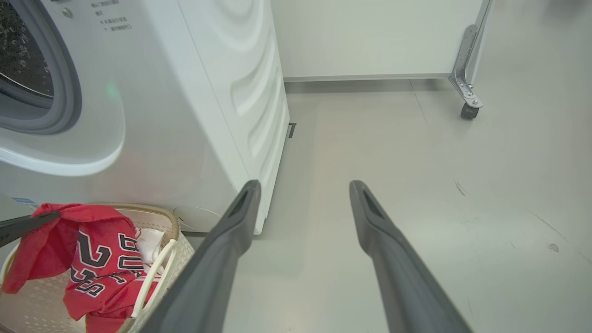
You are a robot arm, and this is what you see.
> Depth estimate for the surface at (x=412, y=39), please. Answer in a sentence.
The surface at (x=412, y=39) appears at a camera distance of 69.9 centimetres.
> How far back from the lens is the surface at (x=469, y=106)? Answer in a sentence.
In camera coordinates, the surface at (x=469, y=106) has a depth of 66.2 centimetres.
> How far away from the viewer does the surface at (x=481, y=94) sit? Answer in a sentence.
The camera sees the surface at (x=481, y=94) at a depth of 77.3 centimetres.
